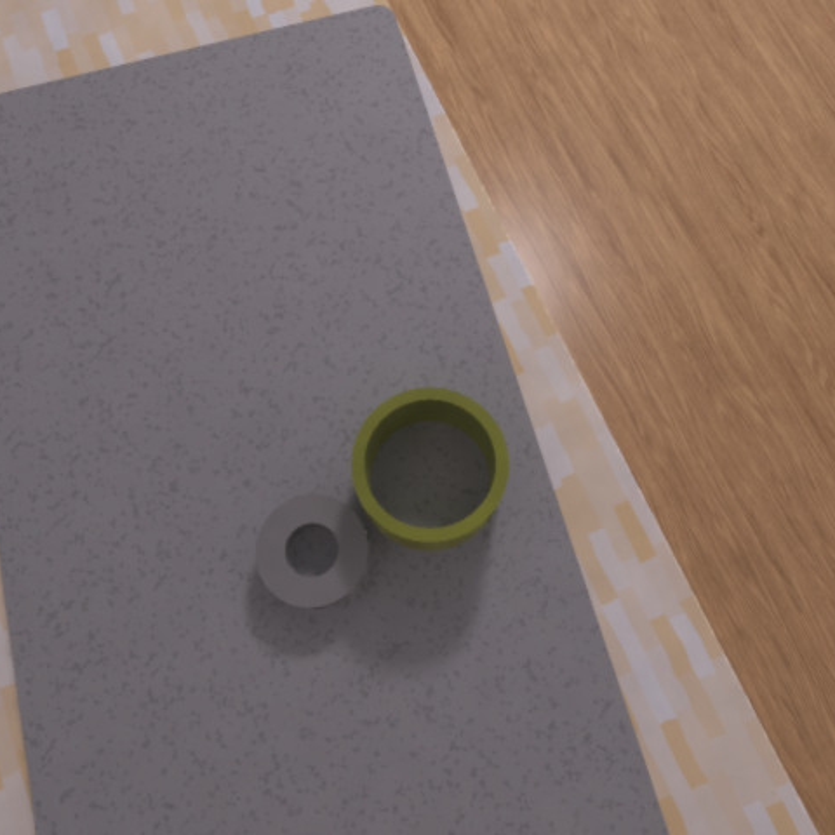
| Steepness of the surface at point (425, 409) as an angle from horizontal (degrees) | 90 degrees |
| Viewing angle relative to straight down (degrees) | 16 degrees |
